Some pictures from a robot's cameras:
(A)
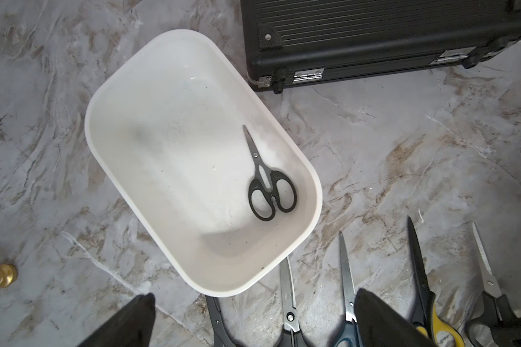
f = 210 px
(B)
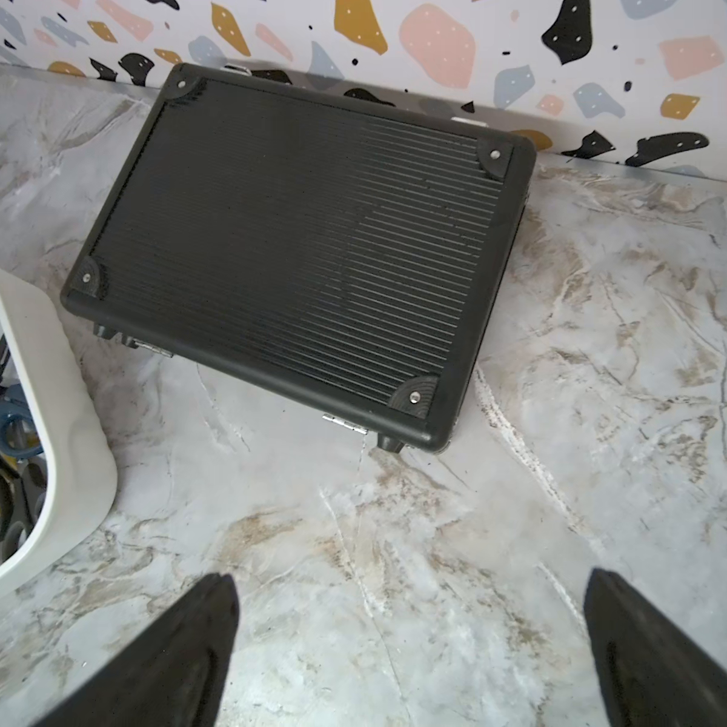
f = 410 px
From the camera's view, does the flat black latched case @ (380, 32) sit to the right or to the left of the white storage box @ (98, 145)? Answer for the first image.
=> right
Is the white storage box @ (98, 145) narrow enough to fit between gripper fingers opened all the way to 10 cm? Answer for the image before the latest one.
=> no
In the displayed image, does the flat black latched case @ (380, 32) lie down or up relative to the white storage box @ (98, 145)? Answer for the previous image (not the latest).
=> up
